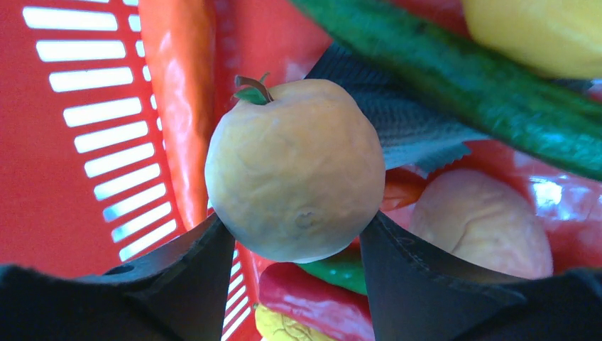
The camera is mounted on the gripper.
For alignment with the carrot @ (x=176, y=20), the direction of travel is left.
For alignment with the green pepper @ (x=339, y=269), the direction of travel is right.
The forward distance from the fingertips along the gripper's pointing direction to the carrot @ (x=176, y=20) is 0.091 metres.
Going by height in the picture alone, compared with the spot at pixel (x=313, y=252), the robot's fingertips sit higher.
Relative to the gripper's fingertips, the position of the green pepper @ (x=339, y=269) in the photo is lower.
